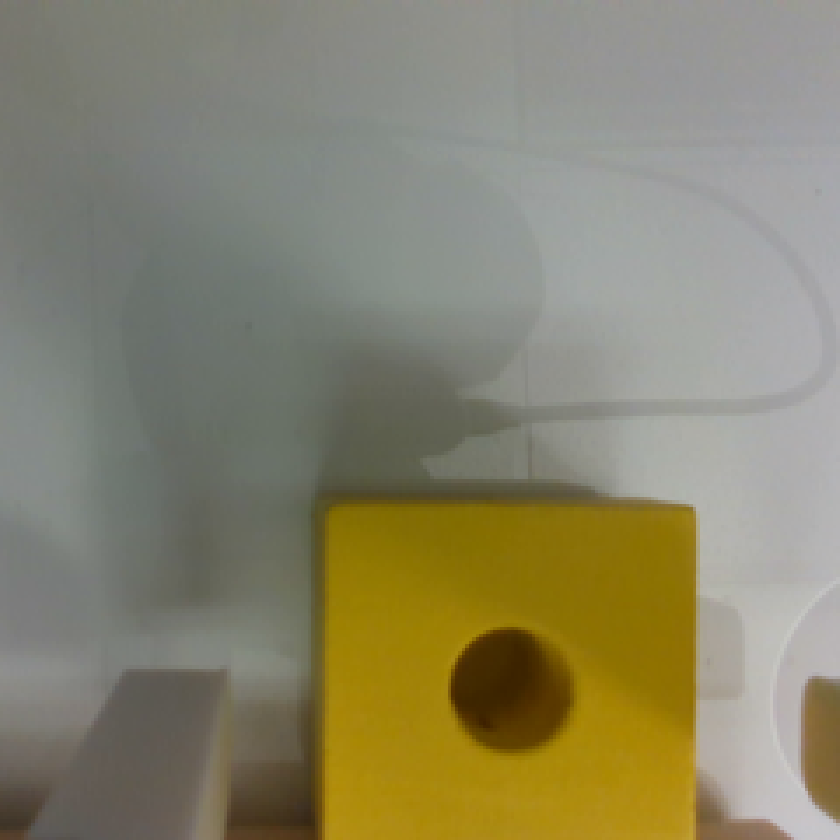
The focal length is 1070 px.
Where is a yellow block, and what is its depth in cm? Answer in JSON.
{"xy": [509, 645], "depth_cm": 16.4}
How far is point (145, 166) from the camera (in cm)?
17.1
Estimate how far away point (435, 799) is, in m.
0.14
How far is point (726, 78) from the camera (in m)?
0.17
